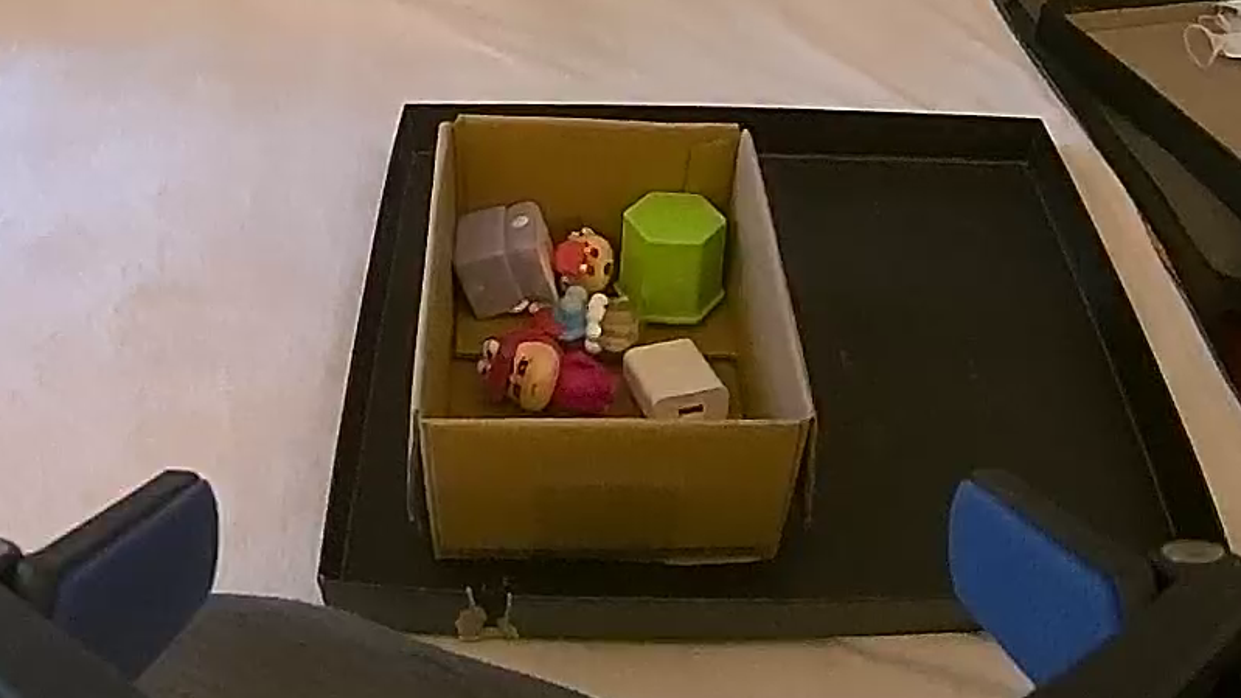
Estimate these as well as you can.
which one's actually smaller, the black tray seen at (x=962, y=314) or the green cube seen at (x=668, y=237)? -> green cube
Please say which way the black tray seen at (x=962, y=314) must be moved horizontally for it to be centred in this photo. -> left
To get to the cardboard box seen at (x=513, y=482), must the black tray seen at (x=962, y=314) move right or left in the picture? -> left
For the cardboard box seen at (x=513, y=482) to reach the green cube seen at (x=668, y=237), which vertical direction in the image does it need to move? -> up
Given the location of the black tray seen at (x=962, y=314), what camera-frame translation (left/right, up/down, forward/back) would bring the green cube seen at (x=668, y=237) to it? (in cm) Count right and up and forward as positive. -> (17.2, -4.6, 6.0)
